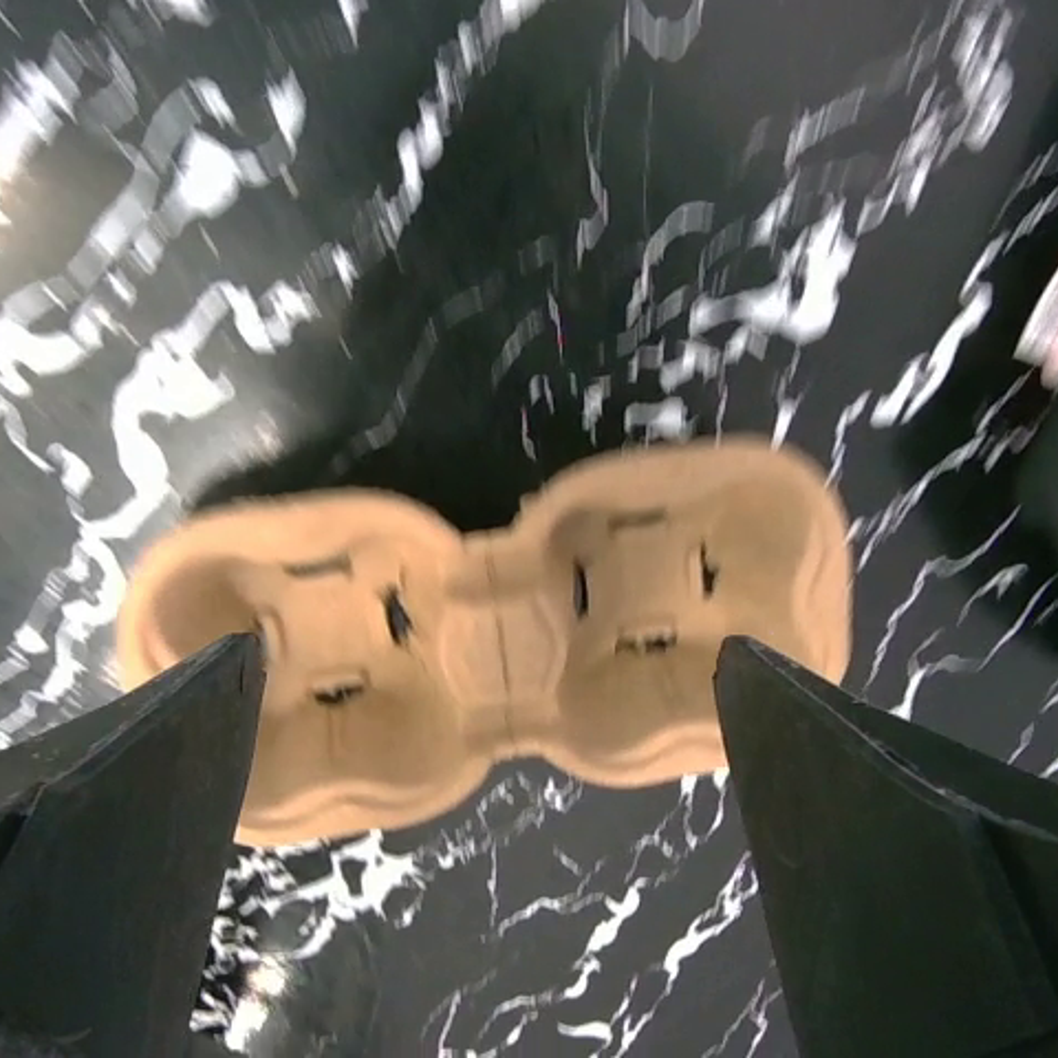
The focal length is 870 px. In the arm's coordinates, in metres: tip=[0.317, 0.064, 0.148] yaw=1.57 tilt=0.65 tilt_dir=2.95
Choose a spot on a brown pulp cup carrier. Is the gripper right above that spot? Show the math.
Brown pulp cup carrier: pixel (435, 651)
Spot straight below the gripper: (441, 530)
Offset right in the image ≈ -0.002 m
Offset up in the image ≈ -0.040 m
Image right, in the arm's axes = (cos(yaw), sin(yaw)) = (cos(1.57), sin(1.57)) = (0.001, 1.000)
Image up, in the arm's axes = (-sin(yaw), cos(yaw)) = (-1.000, 0.001)
Move = offset right × image right + offset up × image up = -0.002 × (0.001, 1.000) + (-0.040) × (-1.000, 0.001) = (0.040, -0.002) m
Target = tip + move = (0.317, 0.064) + (0.040, -0.002) = (0.357, 0.062) m
Length of the move = √(0.040² + (-0.002)²) = 0.040 m
Lined up (within 0.02 m)? 0.040 ≥ 0.02, so no
